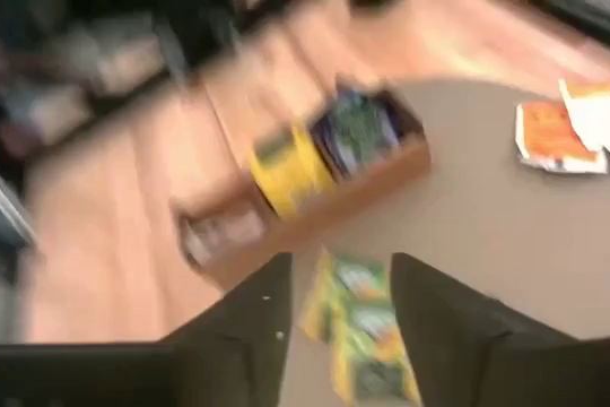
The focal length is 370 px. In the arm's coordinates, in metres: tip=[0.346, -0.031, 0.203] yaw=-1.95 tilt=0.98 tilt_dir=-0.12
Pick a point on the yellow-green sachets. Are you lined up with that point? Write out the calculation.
Yellow-green sachets: at (360, 322)
Where the gripper would land if it went straight down: (426, 372)
Gap right in the picture: about -0.045 m
Gap up in the picture: about 0.039 m
Picture right, in the arm's axes = (cos(yaw), sin(yaw)) = (cos(-1.95), sin(-1.95)) = (-0.370, -0.929)
Picture up, in the arm's axes = (-sin(yaw), cos(yaw)) = (0.929, -0.370)
Move = gap right * picture right + gap up * picture up = -0.045 * (-0.370, -0.929) + 0.039 * (0.929, -0.370) = (0.053, 0.027) m
Goal = tip + move = (0.346, -0.031) + (0.053, 0.027) = (0.399, -0.004) m
Length of the move = sqrt(0.053^2 + 0.027^2) = 0.059 m
Lined up (within 0.02 m)? 0.059 >= 0.02, so no
